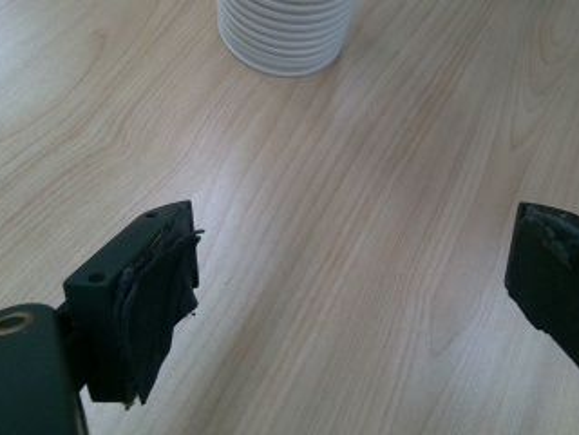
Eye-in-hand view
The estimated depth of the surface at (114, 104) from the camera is 7.8 inches.
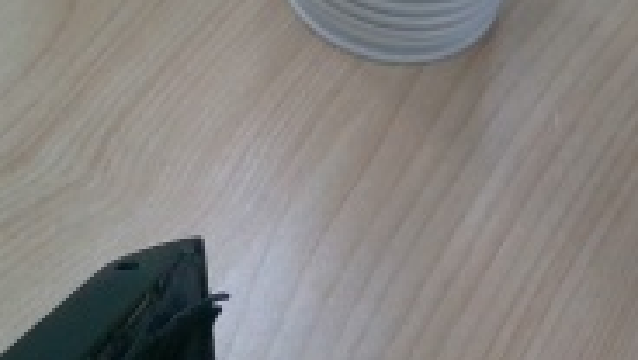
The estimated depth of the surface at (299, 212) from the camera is 8.2 inches.
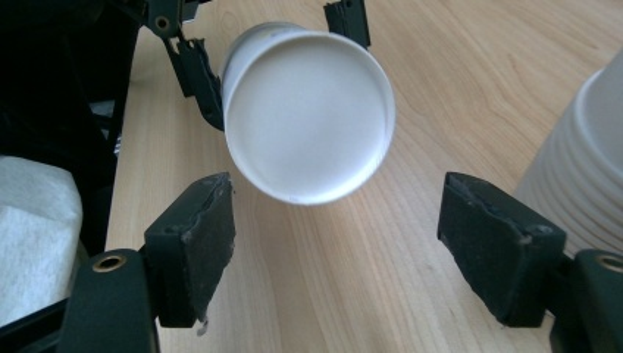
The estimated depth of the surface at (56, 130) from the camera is 13.4 inches.
